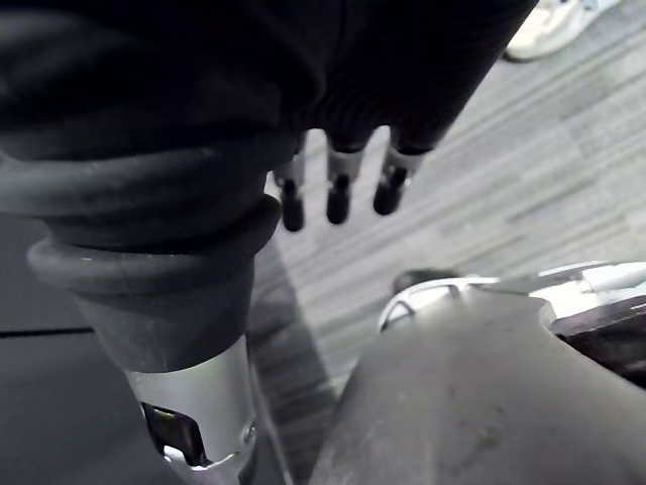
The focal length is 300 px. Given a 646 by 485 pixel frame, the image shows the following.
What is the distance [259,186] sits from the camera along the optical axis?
0.062m

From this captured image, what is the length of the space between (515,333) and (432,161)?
0.490 m

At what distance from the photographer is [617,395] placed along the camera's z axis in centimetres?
8.4

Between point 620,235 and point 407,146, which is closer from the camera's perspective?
point 407,146

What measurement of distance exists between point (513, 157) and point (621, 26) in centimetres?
25.7

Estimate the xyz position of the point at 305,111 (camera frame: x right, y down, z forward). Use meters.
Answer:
(-0.003, -0.038, 0.080)

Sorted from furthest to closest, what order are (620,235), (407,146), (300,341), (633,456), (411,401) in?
(300,341)
(620,235)
(407,146)
(411,401)
(633,456)

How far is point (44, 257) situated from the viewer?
5.1 centimetres

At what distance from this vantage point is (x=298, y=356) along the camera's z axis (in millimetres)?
620

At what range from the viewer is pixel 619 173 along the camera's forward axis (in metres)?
0.447

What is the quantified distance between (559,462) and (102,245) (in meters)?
0.106

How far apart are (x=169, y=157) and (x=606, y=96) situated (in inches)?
26.29

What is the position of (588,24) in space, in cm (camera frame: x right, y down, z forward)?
(44.2, -37.2, 47.6)

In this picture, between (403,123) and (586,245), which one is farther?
(586,245)

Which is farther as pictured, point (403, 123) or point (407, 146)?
point (407, 146)

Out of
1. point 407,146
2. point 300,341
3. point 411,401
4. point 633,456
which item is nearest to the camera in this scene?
point 633,456

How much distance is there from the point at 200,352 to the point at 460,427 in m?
0.073

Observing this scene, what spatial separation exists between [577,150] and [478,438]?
0.575 m

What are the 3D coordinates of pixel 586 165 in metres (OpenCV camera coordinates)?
(0.417, -0.137, 0.464)

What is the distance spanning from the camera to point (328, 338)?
598 mm

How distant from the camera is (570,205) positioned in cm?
47.1

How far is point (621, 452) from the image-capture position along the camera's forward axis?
67 millimetres

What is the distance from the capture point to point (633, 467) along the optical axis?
0.064 meters
